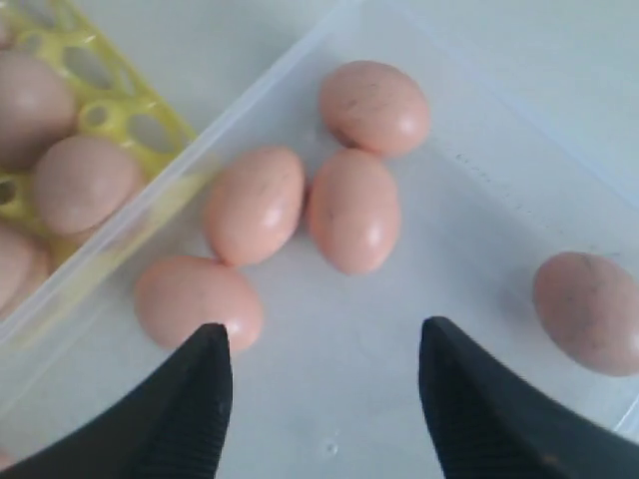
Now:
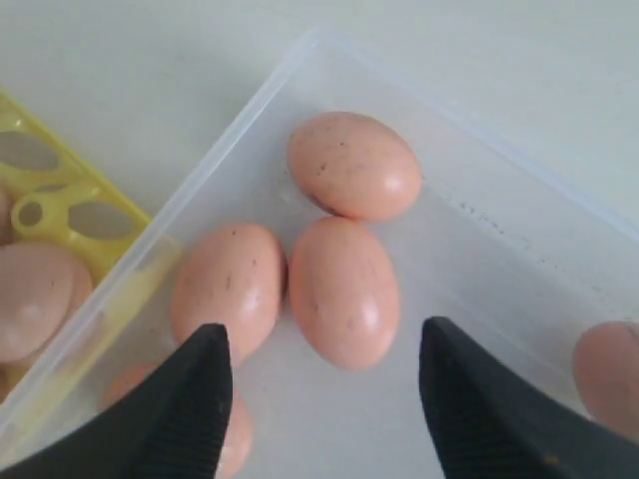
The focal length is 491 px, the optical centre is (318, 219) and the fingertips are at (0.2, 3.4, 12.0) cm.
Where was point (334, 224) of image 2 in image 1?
[354, 154]
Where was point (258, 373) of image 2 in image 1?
[272, 273]
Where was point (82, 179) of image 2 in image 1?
[142, 94]
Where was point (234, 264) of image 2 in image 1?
[266, 177]
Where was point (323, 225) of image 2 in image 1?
[344, 154]
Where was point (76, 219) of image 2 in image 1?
[134, 126]
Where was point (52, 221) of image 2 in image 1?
[113, 124]
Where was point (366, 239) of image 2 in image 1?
[380, 168]
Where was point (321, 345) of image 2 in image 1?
[331, 252]
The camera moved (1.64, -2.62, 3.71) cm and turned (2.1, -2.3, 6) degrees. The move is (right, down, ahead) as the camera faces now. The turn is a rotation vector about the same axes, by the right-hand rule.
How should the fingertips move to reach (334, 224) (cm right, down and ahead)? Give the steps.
Match in image 1: (354, 154)
Lens distortion: small
Corrected for the turn = (354, 154) rotated by (-2.1, 2.3, -6) degrees = (368, 168)
Shift in y = 168 − 224 = -56 px
Pixels from centre = 168 − 219 = -51 px
Depth = (focal length × move down − pixels from centre × move ahead) ÷ shift = (491 × (-2.62) − (-51) × 3.71) ÷ (-56) = (-1286.42 − (-189.21)) ÷ (-56) = -1097.21 ÷ (-56) = 19.6 cm
Right of the camera = (x − centre x) × depth ÷ focal length = (334 − 318) × 19.6 ÷ 491 = 0.6 cm
Down from the camera = (y − centre y) × depth ÷ focal length = (224 − 219) × 19.6 ÷ 491 = 0.2 cm
Offset = (right, down, depth) − fingertips = (0.6, 0.2, 19.6) − (0.2, 3.4, 12.0) = (0.4, -3.2, 7.6) cm
If I closed now, would that point be between the fingertips? no
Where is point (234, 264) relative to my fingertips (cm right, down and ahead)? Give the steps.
Match in image 1: (266, 177)
Lens distortion: small
Corrected for the turn = (266, 177) rotated by (-2.1, 2.3, -6) degrees = (283, 200)
Shift in y = 200 − 264 = -64 px
Pixels from centre = 200 − 219 = -19 px
Depth = (focal length × move down − pixels from centre × move ahead) ÷ shift = (491 × (-2.62) − (-19) × 3.71) ÷ (-64) = (-1286.42 − (-70.49)) ÷ (-64) = -1215.93 ÷ (-64) = 19.0 cm
Right of the camera = (x − centre x) × depth ÷ focal length = (234 − 318) × 19.0 ÷ 491 = -3.3 cm
Down from the camera = (y − centre y) × depth ÷ focal length = (264 − 219) × 19.0 ÷ 491 = 1.7 cm
Offset = (right, down, depth) − fingertips = (-3.3, 1.7, 19.0) − (0.2, 3.4, 12.0) = (-3.5, -1.7, 7.0) cm
If I closed now, would that point be between the fingertips? no
